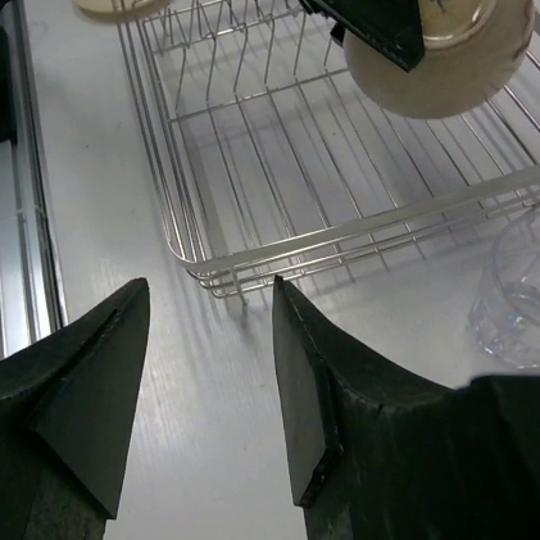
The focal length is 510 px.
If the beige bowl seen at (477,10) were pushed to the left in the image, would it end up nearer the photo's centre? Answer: Yes.
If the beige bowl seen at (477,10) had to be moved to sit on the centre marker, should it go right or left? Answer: Left.
